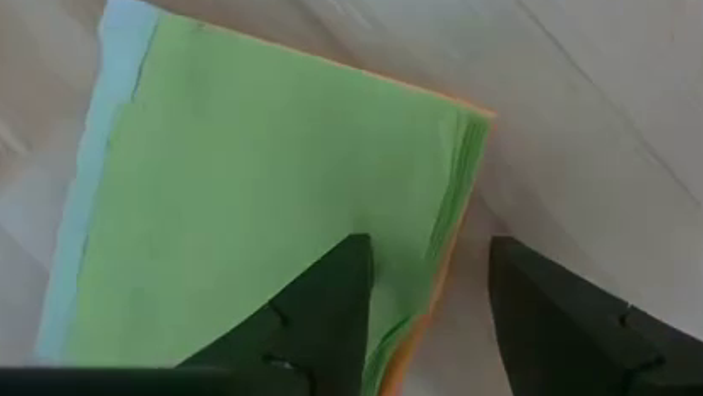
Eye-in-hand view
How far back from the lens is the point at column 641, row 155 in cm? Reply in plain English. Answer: The camera sees the point at column 641, row 155 at a depth of 10.1 centimetres.
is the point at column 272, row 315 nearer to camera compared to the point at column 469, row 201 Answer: yes
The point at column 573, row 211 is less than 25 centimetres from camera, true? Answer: yes
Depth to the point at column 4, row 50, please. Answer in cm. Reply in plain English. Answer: The point at column 4, row 50 sits 10.6 centimetres from the camera.
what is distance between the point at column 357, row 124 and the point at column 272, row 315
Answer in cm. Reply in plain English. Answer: The distance separating the point at column 357, row 124 and the point at column 272, row 315 is roughly 4.2 centimetres.
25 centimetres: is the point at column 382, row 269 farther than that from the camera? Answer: no
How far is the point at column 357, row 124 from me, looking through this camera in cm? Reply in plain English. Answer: Measured from the camera, the point at column 357, row 124 is 10.2 centimetres away.
